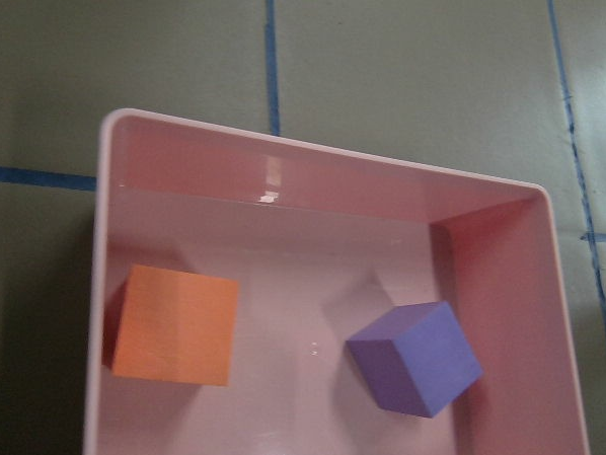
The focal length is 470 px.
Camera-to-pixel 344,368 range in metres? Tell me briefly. Looks like 0.366 m.
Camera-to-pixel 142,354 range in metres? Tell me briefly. Looks like 0.252 m.
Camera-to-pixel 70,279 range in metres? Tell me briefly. Looks like 0.304 m.
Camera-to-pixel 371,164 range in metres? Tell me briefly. Looks like 0.306 m.
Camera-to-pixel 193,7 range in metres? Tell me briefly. Looks like 0.387 m.
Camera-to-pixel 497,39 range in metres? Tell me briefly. Looks like 0.553 m.
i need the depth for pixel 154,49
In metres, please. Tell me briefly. About 0.364 m from the camera.
